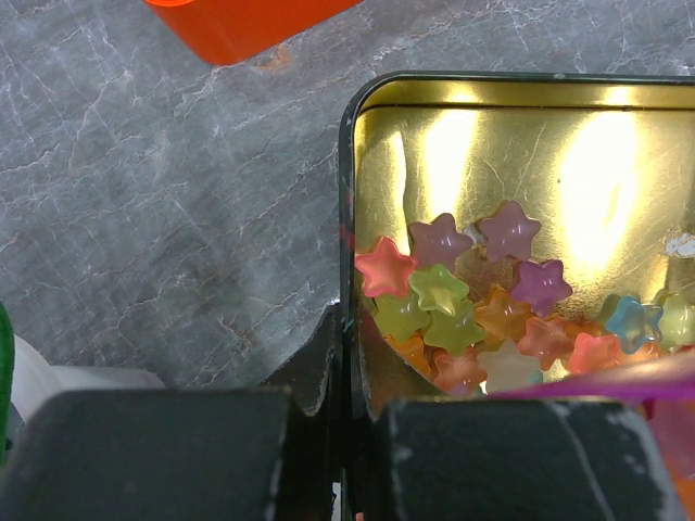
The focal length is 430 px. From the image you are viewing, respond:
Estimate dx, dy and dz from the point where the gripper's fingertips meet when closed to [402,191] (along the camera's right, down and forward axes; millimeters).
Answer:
(20, -45, 12)

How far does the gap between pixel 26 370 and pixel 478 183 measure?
15.8cm

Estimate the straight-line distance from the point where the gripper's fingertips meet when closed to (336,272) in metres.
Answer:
0.064

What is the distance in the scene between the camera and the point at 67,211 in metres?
0.226

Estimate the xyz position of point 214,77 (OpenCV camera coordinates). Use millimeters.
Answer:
(-72, -95, 218)

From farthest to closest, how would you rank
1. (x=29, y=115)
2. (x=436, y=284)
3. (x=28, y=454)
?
(x=29, y=115) → (x=436, y=284) → (x=28, y=454)

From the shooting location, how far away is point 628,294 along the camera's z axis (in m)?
0.168

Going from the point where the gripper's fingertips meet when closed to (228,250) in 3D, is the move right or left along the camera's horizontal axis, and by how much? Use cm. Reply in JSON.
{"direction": "left", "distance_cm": 6.2}

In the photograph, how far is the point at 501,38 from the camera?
0.666 feet

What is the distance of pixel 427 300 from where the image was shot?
0.158m

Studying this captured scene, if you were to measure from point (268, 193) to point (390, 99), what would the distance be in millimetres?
86

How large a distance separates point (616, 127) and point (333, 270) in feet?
0.439

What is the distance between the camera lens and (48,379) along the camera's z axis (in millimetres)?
118

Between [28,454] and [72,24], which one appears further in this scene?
[72,24]

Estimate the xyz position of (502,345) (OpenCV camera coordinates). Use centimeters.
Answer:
(5.6, 3.2, 16.1)

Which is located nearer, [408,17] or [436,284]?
[436,284]

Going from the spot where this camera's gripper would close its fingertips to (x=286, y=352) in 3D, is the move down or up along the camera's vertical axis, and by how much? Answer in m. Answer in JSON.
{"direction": "down", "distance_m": 0.027}

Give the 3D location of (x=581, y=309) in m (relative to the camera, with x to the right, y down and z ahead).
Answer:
(0.090, 0.019, 0.167)

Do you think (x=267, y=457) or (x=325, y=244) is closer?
(x=267, y=457)

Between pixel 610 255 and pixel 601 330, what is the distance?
0.099 feet

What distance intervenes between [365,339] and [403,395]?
0.033m

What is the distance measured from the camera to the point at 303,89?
8.38 inches

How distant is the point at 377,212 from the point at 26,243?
0.199m

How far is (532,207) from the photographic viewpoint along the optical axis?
0.540 ft

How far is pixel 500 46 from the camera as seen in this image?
0.666 ft

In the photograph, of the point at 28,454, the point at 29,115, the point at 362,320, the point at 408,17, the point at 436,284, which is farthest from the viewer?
the point at 29,115

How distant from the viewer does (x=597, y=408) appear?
34 mm
